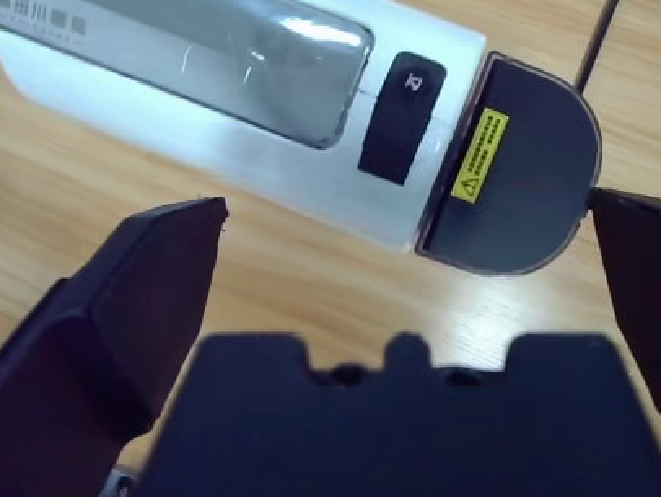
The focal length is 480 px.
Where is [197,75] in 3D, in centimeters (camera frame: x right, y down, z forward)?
(-5.0, -6.6, 19.2)

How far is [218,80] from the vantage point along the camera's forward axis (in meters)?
0.19

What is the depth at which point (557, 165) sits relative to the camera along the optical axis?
21.4 centimetres

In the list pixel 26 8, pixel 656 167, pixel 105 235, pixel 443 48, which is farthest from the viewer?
pixel 105 235

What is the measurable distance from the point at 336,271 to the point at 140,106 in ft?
0.76

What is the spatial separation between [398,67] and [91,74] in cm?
12.3

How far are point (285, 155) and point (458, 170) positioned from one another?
0.273ft

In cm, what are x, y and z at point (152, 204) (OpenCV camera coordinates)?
(-14.8, -3.8, 43.5)

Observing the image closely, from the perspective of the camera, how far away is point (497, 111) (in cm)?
21.8

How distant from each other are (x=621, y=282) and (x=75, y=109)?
0.744ft

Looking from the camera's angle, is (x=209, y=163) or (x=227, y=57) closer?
(x=227, y=57)

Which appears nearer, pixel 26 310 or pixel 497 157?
pixel 497 157

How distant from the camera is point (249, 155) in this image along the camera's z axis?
0.20 m

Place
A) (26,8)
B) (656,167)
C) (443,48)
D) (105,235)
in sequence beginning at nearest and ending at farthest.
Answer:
(443,48)
(26,8)
(656,167)
(105,235)

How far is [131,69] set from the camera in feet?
0.65

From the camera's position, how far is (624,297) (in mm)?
97

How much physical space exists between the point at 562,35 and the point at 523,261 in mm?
248

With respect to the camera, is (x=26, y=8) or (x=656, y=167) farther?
(x=656, y=167)

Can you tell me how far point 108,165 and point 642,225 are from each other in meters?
0.43

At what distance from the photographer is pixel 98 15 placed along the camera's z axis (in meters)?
0.20

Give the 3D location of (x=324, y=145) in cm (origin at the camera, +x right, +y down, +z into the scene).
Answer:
(-0.2, -4.0, 18.8)

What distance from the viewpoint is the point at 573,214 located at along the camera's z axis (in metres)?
0.21

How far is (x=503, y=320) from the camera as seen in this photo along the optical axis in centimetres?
38.7
